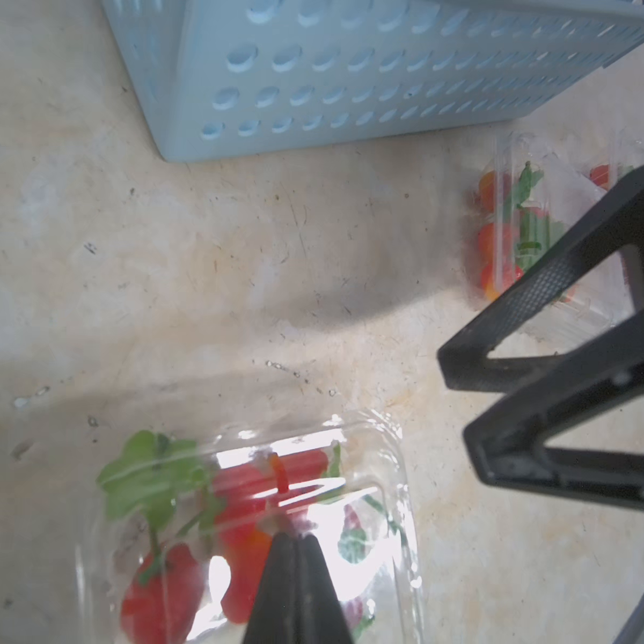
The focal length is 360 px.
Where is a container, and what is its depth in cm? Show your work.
Location: (306, 470)
Opposite edges: (78, 544), (413, 526)
Size in the image = sqrt((413 - 78)^2 + (544 - 526)^2) = 335 px
Real size: about 13.1 cm
Distance from the camera = focal length * real size / size in the image = 360 * 13.1 / 335 = 14.1 cm
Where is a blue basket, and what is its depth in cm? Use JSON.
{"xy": [252, 74], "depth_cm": 10.4}
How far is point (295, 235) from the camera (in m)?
0.156
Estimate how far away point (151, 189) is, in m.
0.132
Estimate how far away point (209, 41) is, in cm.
8.8
